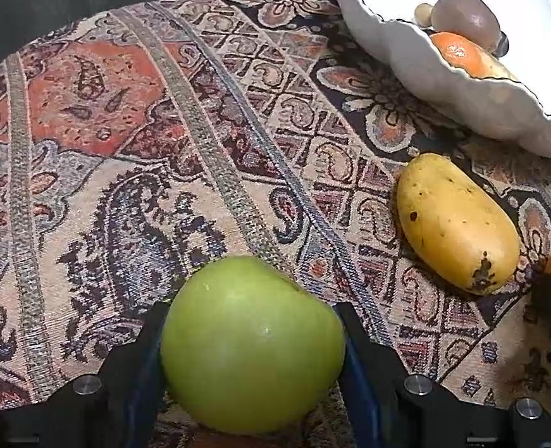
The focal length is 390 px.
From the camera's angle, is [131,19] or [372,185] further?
[131,19]

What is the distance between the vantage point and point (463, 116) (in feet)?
0.68

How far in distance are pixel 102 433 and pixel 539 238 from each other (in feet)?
0.76

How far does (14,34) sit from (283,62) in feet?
0.92

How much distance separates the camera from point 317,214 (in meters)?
0.18

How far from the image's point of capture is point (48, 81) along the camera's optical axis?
22.3 cm

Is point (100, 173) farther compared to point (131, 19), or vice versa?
point (131, 19)

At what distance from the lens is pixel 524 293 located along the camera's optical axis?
0.563ft

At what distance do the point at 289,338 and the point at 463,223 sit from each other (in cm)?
10.5

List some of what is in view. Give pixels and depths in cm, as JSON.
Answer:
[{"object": "patterned cloth", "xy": [129, 136], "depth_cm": 20.0}, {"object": "green apple", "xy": [252, 345], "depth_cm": 8.2}]

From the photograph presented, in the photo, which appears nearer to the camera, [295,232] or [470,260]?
[470,260]

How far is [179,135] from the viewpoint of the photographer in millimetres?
205

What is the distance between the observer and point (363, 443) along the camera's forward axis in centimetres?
7.2

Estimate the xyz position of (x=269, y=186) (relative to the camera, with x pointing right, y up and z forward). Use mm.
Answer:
(-3, 18, 192)

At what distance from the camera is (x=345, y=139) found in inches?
8.54

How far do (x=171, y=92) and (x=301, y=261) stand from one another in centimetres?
13.5

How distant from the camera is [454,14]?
0.26 m

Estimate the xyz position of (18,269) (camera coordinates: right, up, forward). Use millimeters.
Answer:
(-114, -21, 147)
